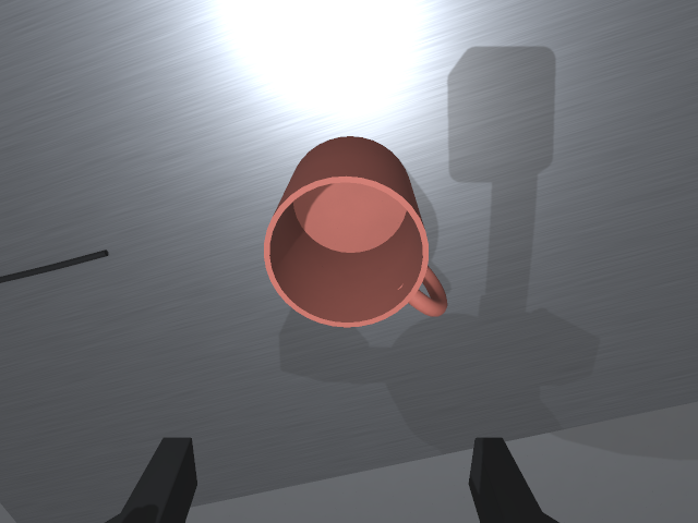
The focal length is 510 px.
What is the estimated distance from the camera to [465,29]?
1.002ft

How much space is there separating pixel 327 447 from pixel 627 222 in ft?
0.981

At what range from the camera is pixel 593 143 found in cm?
33.1

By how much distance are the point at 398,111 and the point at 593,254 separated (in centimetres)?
17.4

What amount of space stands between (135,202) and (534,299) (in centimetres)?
29.7

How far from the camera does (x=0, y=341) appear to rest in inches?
16.08

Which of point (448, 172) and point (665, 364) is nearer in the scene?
point (448, 172)

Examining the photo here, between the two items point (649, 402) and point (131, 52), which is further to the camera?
point (649, 402)

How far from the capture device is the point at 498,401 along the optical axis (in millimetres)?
421

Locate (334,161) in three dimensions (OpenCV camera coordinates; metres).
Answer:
(-0.008, -0.053, 0.272)

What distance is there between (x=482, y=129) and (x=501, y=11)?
6.8 centimetres

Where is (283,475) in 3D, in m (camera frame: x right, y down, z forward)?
(-0.060, 0.194, 0.462)

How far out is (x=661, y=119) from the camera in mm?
324

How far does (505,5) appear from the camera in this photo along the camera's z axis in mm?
300

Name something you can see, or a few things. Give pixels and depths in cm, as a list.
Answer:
- mug (350,238): 35.9 cm

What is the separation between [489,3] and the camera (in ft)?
0.982

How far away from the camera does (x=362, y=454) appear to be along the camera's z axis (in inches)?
17.68

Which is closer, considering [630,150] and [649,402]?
[630,150]
